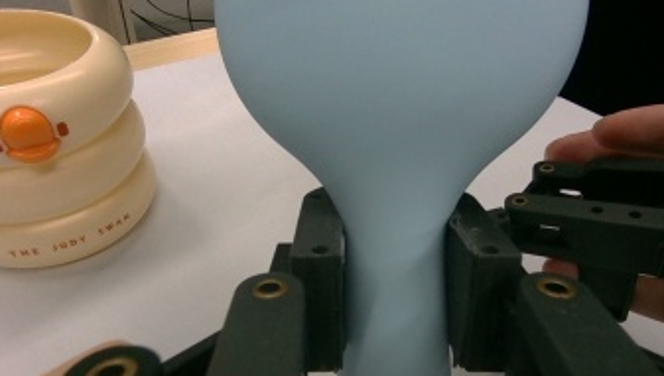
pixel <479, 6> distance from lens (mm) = 70
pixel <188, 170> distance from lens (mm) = 293
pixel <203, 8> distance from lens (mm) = 2144
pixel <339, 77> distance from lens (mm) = 76
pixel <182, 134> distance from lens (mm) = 322
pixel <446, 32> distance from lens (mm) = 71
